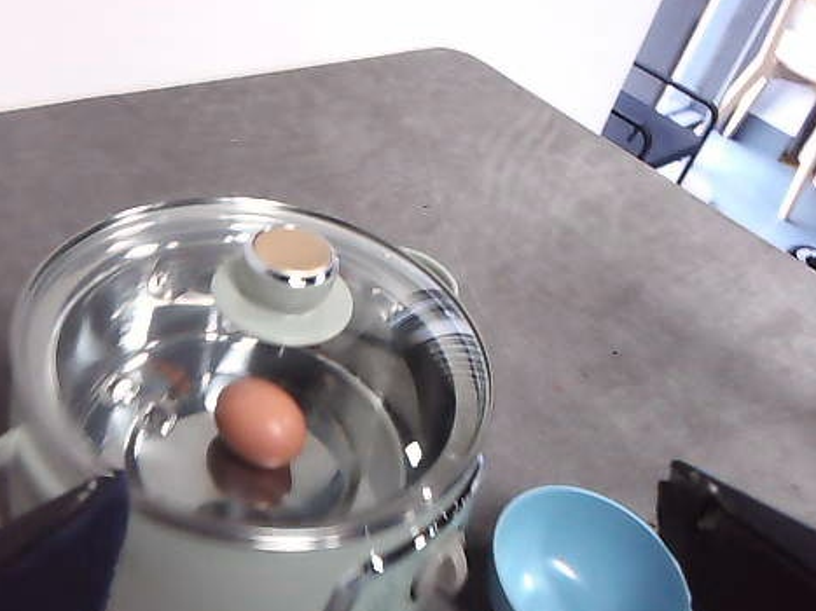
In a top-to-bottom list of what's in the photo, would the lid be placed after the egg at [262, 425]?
no
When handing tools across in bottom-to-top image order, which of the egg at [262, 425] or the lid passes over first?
the egg
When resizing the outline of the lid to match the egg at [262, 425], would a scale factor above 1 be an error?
yes
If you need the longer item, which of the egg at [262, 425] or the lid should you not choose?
the egg
